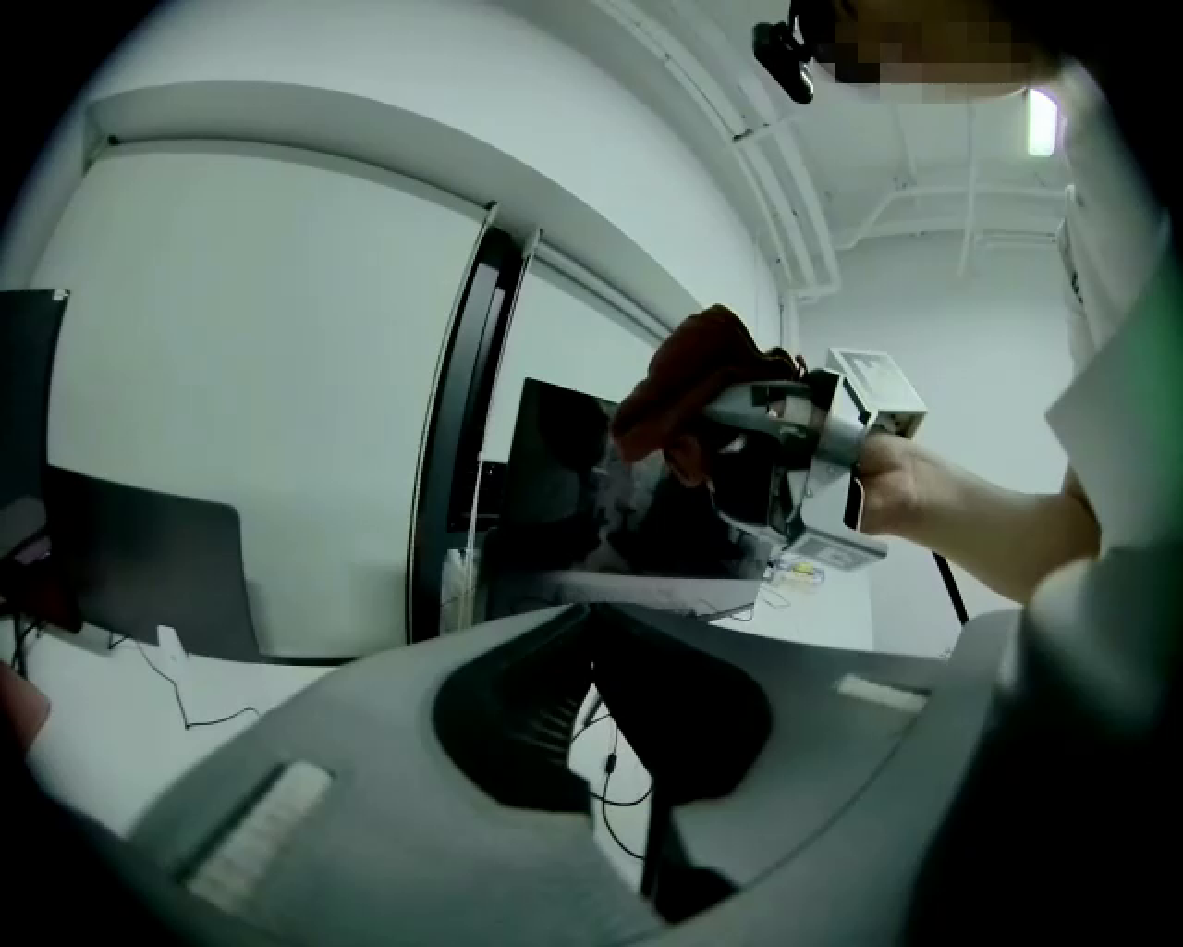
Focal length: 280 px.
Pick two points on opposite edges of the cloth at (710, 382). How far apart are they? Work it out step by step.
True size ≈ 12.4 cm
Edge pixels: (637, 460), (751, 340)
Apparent size = √((751 − 637)² + (460 − 340)²) = 166 px
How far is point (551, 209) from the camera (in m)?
0.57
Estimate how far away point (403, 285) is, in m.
0.47
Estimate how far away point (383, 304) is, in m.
0.45
